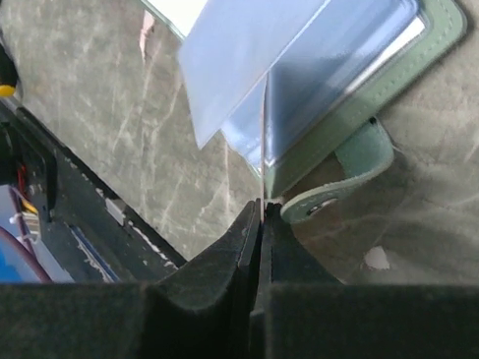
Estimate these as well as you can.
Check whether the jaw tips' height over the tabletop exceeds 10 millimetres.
yes
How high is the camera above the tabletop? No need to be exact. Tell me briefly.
The camera is at 124 millimetres.
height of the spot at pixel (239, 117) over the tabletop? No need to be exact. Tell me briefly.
Its height is 15 millimetres.
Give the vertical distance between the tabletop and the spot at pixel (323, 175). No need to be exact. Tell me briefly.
It's 0 millimetres up.
